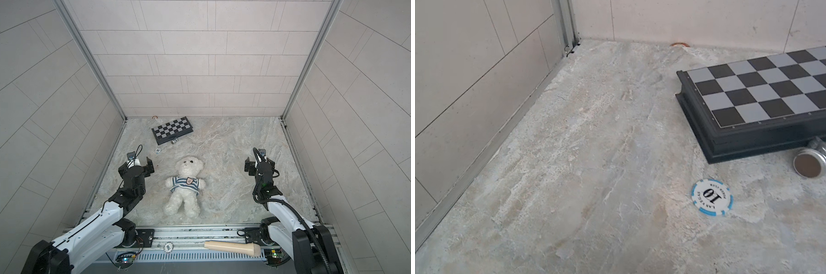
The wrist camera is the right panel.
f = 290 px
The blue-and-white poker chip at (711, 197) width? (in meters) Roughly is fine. 0.04 m.
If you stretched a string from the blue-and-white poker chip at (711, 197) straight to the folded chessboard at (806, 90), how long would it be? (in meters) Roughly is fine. 0.17 m.
